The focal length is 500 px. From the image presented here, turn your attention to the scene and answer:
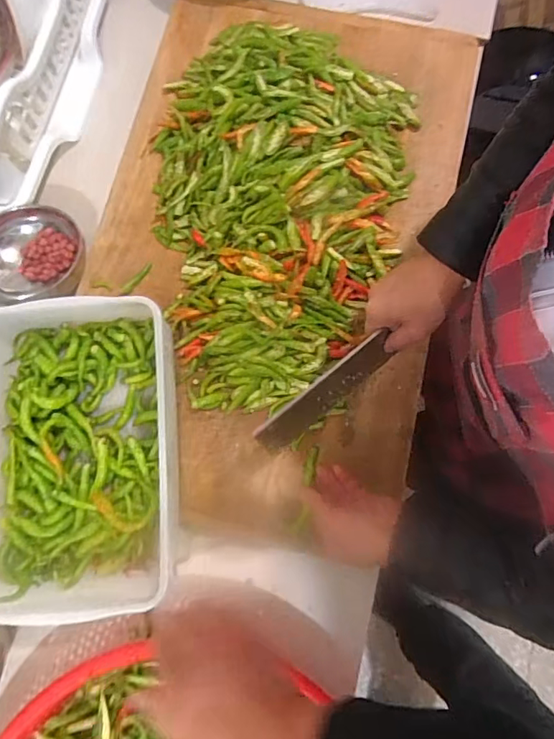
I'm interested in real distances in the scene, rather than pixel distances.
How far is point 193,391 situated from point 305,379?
0.451ft

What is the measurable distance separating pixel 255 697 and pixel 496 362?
34.2 centimetres

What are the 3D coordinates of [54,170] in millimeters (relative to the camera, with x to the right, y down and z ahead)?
(-314, -284, 674)

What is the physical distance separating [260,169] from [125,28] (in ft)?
1.433

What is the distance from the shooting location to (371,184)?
1.941ft

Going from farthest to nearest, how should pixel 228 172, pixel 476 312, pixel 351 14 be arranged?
pixel 351 14, pixel 228 172, pixel 476 312

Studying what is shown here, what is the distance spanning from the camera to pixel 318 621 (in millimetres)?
629

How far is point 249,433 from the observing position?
2.032 ft

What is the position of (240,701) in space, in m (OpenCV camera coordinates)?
(-0.028, 0.261, 0.451)

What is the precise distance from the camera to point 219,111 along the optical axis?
0.581m

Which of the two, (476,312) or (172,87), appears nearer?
(476,312)

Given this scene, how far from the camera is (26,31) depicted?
1.910 feet

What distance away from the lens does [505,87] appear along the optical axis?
129.8cm

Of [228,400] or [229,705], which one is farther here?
[228,400]

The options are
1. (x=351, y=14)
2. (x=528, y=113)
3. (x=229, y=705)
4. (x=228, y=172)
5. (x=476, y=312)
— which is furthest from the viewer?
(x=351, y=14)

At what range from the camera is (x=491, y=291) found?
302 mm

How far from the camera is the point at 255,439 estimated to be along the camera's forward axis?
0.619 meters

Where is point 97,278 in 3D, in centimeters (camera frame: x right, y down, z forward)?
(-23.6, -12.5, 65.0)

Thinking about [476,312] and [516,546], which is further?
[516,546]

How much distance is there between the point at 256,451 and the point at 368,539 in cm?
17.5

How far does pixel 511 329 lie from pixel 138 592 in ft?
1.516

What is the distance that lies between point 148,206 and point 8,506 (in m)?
0.392

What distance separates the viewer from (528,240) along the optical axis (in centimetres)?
25.9
